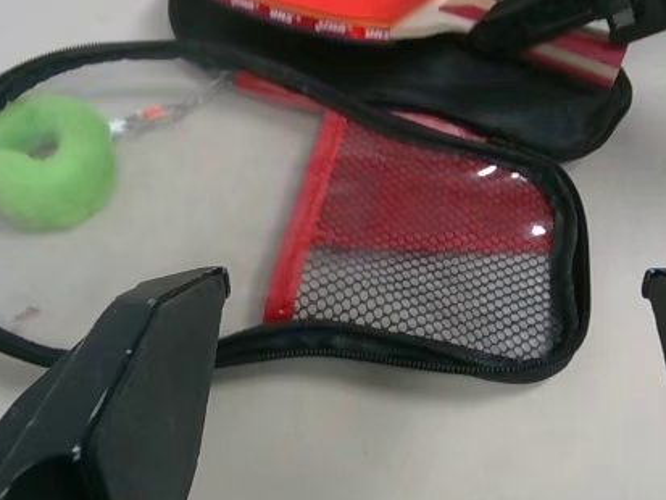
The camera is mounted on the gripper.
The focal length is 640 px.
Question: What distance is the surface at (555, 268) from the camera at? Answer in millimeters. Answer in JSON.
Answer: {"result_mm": 236}

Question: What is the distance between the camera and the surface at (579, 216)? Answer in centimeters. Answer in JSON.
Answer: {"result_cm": 24.6}

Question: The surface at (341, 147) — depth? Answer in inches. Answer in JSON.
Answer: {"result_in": 10.8}

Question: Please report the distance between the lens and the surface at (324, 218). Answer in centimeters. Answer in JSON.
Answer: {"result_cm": 25.3}

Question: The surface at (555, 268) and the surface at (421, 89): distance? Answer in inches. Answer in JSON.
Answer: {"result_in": 4.4}

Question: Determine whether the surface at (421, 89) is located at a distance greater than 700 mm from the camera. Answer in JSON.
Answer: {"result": false}

